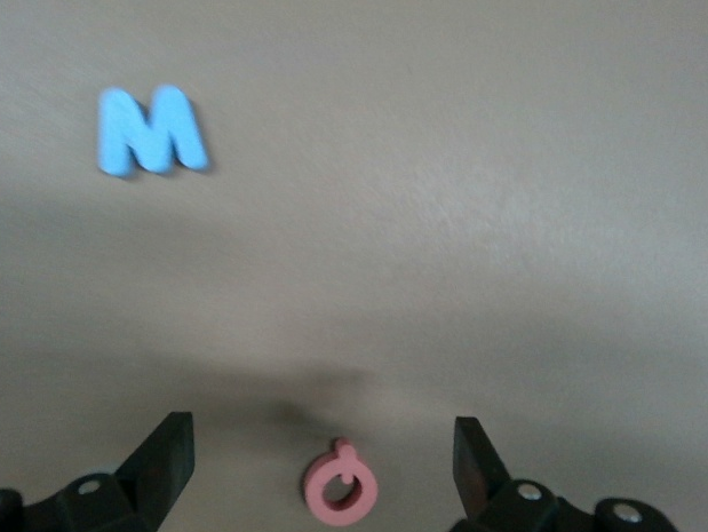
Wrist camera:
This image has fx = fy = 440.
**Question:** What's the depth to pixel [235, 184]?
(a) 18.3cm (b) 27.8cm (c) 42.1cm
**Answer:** (a)

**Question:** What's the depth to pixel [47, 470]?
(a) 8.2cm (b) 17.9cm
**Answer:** (b)

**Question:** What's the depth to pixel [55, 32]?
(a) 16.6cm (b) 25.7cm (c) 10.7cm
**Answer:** (a)

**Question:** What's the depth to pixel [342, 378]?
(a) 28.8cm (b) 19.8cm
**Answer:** (b)

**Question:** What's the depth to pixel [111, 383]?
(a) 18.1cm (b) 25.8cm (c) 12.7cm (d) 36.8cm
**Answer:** (a)

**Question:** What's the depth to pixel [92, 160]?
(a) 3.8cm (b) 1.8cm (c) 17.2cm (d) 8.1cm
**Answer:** (c)

